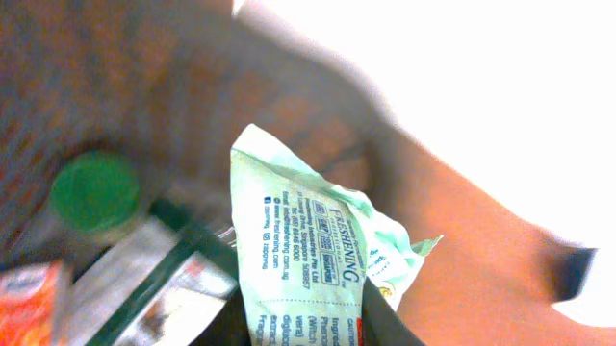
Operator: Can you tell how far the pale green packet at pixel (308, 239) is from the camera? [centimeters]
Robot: Roughly 8.0 cm.
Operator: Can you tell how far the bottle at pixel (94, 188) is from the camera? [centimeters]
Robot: Roughly 28.9 cm.
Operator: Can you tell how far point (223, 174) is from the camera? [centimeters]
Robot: Roughly 36.9 cm.
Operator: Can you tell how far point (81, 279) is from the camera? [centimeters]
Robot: Roughly 30.9 cm.
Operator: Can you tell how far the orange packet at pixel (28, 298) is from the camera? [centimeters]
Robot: Roughly 27.4 cm.
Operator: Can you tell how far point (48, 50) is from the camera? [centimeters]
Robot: Roughly 22.6 cm.
